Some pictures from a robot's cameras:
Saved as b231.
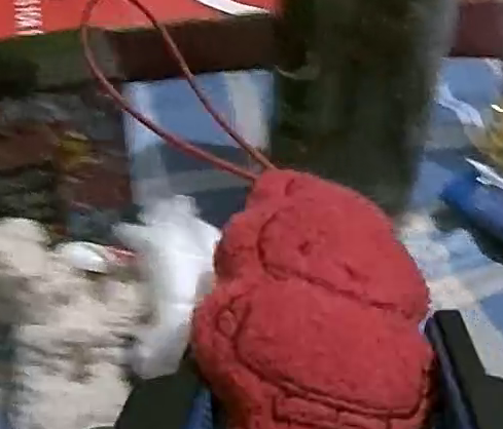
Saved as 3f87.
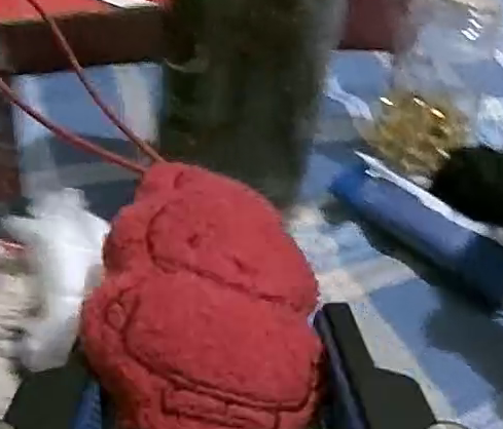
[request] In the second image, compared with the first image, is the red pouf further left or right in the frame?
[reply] left
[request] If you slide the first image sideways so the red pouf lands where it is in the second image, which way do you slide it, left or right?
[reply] left
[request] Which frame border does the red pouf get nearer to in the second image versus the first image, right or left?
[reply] left
